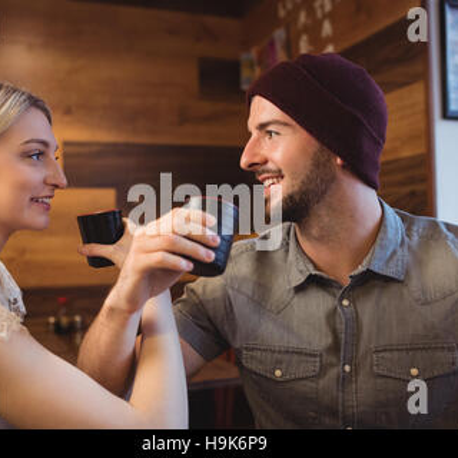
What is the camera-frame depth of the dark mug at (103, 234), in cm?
79.3
